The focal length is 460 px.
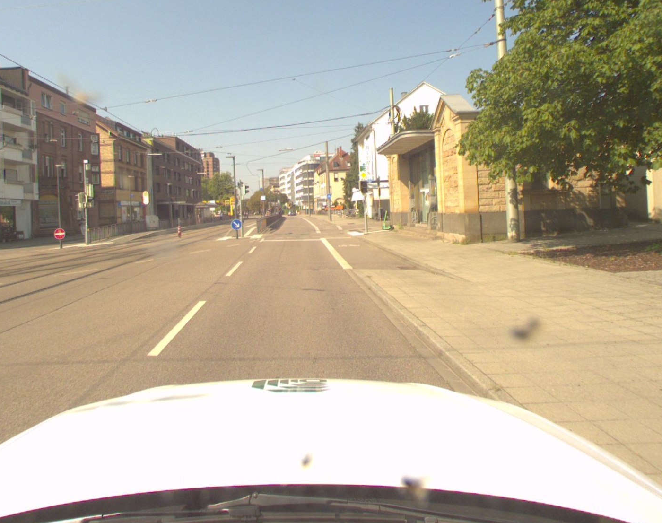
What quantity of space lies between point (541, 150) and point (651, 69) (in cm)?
296

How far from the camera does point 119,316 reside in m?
6.93

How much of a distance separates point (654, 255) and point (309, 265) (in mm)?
7961

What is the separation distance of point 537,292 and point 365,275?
3687 millimetres

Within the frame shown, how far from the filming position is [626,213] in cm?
1663

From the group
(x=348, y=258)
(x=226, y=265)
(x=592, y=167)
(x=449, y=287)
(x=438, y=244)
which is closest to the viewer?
(x=449, y=287)

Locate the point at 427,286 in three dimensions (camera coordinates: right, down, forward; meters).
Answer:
(1.74, 0.43, 8.86)

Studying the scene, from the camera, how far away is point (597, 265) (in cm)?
1050

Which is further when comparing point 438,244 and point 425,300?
point 438,244

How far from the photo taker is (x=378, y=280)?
9806 millimetres

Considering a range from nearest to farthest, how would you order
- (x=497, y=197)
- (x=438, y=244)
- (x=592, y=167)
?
(x=592, y=167) < (x=497, y=197) < (x=438, y=244)

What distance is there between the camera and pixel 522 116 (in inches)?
364

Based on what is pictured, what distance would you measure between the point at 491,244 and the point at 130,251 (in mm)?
15686

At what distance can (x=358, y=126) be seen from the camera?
258ft

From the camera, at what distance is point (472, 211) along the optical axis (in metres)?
15.7

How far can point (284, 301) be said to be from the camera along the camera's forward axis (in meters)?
7.87

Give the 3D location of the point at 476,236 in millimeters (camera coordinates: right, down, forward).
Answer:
(4858, -914, 16223)

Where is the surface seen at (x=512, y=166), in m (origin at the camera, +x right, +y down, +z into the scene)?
(3.86, -2.06, 10.22)

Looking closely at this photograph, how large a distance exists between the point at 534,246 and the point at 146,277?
11200 millimetres

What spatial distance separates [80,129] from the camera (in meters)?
46.4

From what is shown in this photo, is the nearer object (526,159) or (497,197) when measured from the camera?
(526,159)

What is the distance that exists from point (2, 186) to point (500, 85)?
3487cm
